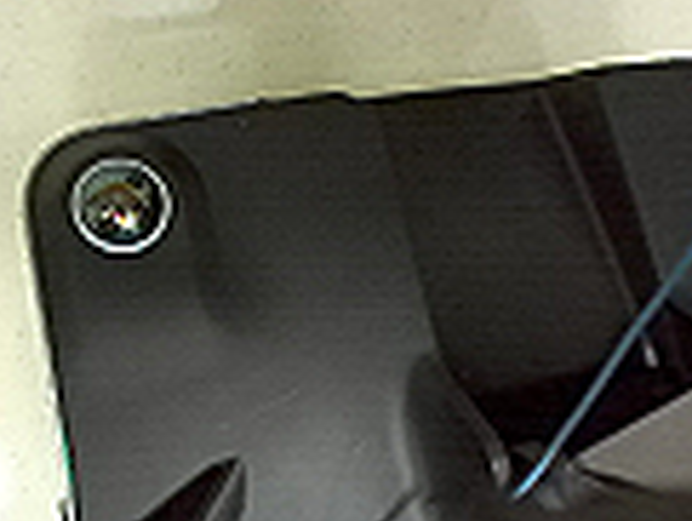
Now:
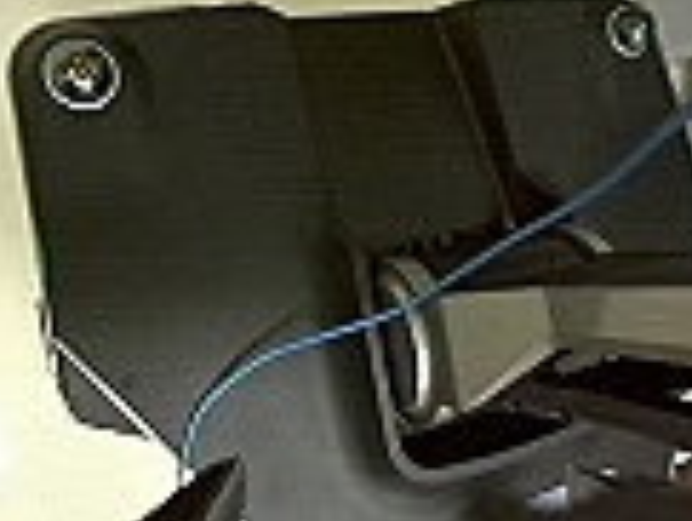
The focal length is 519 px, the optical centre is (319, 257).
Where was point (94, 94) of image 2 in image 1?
[138, 231]
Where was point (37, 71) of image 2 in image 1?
[64, 208]
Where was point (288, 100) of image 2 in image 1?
[386, 222]
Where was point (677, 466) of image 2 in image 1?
out of view
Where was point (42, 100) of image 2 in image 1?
[70, 240]
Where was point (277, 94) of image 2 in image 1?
[371, 215]
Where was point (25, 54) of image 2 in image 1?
[47, 179]
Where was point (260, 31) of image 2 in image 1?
[346, 130]
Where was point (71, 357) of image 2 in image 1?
out of view
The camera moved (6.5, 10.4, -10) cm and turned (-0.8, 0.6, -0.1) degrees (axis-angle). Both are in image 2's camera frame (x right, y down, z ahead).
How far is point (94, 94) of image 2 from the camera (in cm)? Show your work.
In image 1: (138, 231)
Lens distortion: small
Corrected for the turn = (138, 231) rotated by (0.8, -0.6, 0.1) degrees = (132, 223)
Disparity in y = 223 - 94 = 129 px
Pixels from centre = 223 - 257 = -34 px
Depth = (focal length * move down - pixels from centre * move ahead) / disparity = (519 * 10.4 - (-34) * (-10)) / 129 = (5397.6 - 340) / 129 = 5057.6 / 129 = 39.2 cm
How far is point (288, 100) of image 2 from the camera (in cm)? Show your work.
In image 1: (386, 222)
Lens distortion: small
Corrected for the turn = (386, 222) rotated by (0.8, -0.6, 0.1) degrees = (381, 215)
Disparity in y = 215 - 100 = 115 px
Pixels from centre = 215 - 257 = -42 px
Depth = (focal length * move down - pixels from centre * move ahead) / disparity = (519 * 10.4 - (-42) * (-10)) / 115 = (5397.6 - 420) / 115 = 4977.6 / 115 = 43.3 cm
